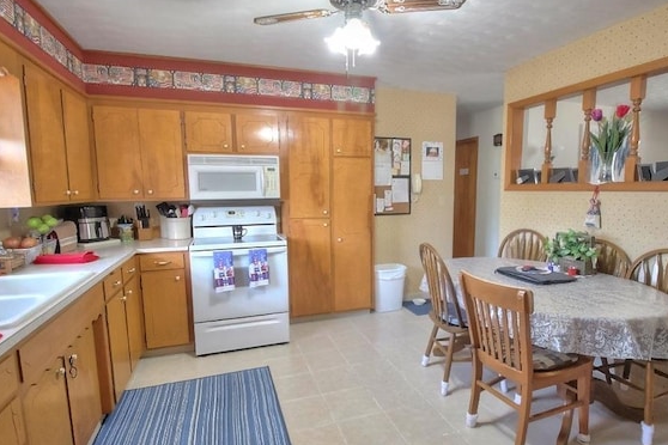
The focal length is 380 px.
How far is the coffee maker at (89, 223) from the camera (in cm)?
298.8
